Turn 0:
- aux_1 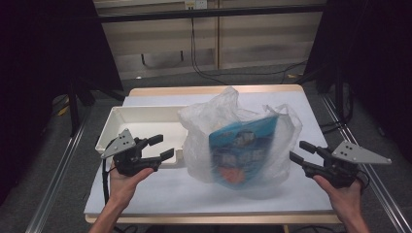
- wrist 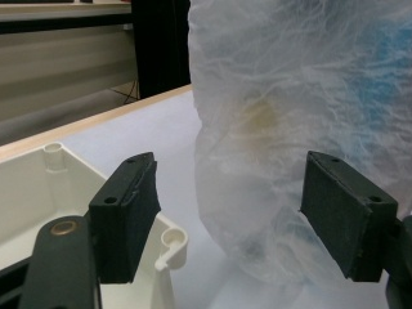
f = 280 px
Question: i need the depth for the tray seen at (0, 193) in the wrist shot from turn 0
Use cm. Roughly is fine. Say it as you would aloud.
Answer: Twenty-six centimetres.

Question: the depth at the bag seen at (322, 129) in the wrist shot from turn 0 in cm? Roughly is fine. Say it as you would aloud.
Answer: Fourteen centimetres.

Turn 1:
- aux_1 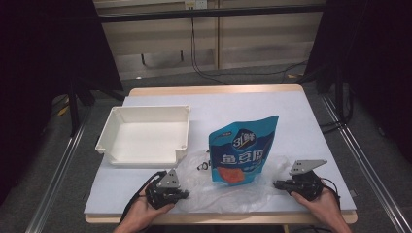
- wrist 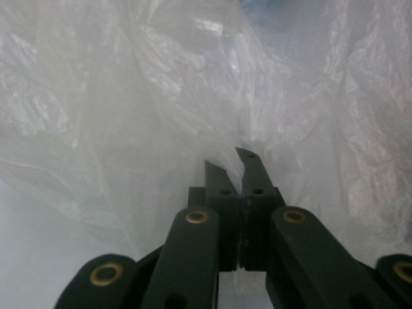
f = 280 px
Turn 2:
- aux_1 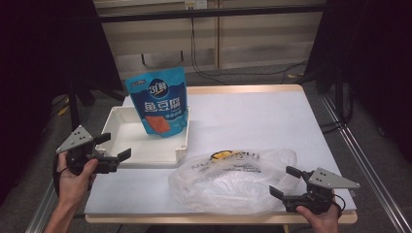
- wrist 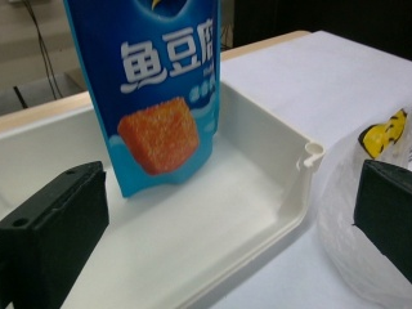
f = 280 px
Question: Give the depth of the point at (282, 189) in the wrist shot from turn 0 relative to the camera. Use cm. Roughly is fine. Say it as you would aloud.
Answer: Sixteen centimetres.

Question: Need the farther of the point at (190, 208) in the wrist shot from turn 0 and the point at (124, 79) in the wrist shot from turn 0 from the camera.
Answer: The point at (124, 79) in the wrist shot from turn 0.

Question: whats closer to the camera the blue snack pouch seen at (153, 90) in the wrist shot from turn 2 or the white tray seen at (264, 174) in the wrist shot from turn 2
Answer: The blue snack pouch.

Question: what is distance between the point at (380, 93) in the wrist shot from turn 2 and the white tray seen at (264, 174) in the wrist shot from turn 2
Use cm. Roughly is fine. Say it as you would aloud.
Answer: Thirty-one centimetres.

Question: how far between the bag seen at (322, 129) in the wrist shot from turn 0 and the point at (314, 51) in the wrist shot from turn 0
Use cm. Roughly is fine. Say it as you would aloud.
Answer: Four centimetres.

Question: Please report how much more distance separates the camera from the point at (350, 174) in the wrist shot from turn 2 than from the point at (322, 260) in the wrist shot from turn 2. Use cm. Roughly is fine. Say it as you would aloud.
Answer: Eight centimetres.

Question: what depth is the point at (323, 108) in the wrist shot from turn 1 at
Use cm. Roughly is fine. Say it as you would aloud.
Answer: Fifteen centimetres.

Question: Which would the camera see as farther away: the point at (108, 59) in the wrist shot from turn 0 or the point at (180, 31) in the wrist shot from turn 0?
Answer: The point at (108, 59) in the wrist shot from turn 0.

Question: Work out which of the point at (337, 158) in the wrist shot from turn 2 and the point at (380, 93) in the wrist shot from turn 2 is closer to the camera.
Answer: The point at (337, 158) in the wrist shot from turn 2.

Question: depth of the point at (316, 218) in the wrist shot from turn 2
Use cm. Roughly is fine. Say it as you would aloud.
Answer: Thirty centimetres.

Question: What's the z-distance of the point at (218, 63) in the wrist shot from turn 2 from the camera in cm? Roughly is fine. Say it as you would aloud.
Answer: Thirty centimetres.

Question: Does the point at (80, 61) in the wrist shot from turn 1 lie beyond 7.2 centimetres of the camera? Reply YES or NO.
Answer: YES.

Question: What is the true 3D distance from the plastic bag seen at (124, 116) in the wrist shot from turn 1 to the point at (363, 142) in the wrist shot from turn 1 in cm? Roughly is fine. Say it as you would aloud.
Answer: Twelve centimetres.

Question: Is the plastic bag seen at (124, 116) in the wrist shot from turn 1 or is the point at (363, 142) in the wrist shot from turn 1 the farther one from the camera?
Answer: The point at (363, 142) in the wrist shot from turn 1.

